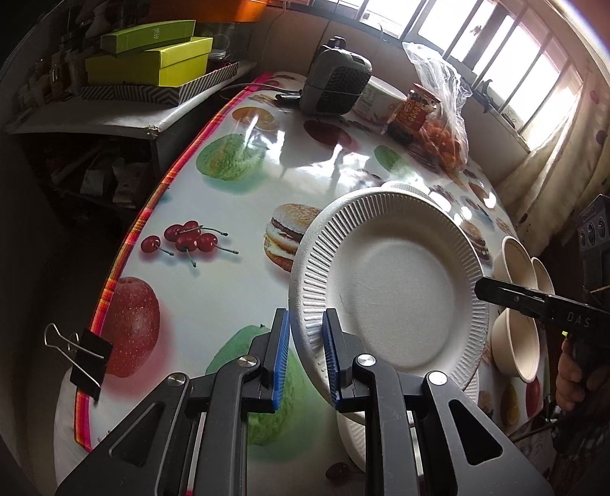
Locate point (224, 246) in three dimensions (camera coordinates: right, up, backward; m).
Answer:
(-0.067, 0.008, -0.191)

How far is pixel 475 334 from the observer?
0.148 m

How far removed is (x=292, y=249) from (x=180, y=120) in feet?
1.100

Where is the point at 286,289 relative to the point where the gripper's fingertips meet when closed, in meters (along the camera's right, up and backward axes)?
(-0.014, 0.008, -0.059)

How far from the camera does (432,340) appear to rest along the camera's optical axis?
14.9 centimetres

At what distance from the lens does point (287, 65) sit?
51.3cm

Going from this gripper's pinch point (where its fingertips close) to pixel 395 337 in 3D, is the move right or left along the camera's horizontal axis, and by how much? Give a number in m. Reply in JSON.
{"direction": "right", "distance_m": 0.061}

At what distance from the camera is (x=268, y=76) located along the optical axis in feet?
1.454

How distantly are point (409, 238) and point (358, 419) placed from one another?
0.134 m

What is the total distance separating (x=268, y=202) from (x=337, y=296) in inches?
5.17

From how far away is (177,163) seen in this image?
0.224m

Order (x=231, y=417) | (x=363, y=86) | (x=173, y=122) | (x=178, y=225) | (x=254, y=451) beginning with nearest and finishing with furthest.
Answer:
(x=231, y=417), (x=254, y=451), (x=178, y=225), (x=173, y=122), (x=363, y=86)

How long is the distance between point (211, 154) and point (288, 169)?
0.307 ft

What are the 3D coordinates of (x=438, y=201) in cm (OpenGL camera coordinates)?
(23.2, 9.4, -34.7)

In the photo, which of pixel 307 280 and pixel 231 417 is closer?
pixel 231 417

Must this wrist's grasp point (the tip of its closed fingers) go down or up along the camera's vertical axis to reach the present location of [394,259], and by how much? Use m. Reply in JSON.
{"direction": "up", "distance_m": 0.033}

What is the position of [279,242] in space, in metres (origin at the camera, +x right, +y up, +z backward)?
(-0.021, 0.012, -0.210)

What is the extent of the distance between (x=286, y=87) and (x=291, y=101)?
9.3 centimetres

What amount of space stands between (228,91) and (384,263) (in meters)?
0.494

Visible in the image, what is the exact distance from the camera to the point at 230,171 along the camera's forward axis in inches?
9.26

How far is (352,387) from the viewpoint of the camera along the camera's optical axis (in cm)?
7.0

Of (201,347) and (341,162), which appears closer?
(201,347)

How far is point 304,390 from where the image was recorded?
15.2cm

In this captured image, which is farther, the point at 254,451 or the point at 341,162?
the point at 341,162

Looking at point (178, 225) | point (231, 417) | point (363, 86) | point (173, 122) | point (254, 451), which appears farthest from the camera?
point (363, 86)

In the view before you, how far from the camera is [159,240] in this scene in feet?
0.568

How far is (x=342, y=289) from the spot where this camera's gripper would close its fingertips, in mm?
31
